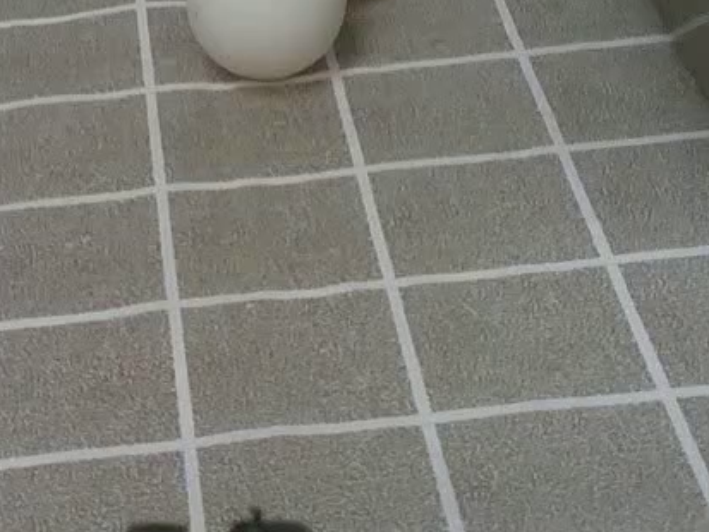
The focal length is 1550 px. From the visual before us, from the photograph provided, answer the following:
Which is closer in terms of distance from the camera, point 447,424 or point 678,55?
point 447,424

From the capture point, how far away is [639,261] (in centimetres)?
35.5

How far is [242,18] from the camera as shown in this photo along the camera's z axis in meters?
0.387

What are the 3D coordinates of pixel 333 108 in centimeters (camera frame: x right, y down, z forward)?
(-0.5, -4.0, 39.1)

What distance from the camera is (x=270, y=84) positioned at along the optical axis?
1.305 feet

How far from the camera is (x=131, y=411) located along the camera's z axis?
1.028 ft

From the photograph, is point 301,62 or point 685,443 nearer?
point 685,443

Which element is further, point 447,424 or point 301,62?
point 301,62

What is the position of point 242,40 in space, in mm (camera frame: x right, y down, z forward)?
(-28, -57, 389)

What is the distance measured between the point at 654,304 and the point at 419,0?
0.409 ft

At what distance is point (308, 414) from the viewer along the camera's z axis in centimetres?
31.5

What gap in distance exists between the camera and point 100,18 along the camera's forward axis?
416 millimetres

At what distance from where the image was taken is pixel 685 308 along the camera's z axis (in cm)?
34.5

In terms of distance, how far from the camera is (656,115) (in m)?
0.394

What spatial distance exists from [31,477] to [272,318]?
6.5cm

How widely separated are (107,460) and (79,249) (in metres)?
0.063

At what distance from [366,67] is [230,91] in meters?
0.036

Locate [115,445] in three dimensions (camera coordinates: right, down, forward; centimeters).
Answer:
(-4.8, 3.6, 30.6)

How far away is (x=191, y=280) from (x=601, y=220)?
0.096 m

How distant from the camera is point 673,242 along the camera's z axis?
36.0cm

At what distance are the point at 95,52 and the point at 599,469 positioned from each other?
0.178 metres
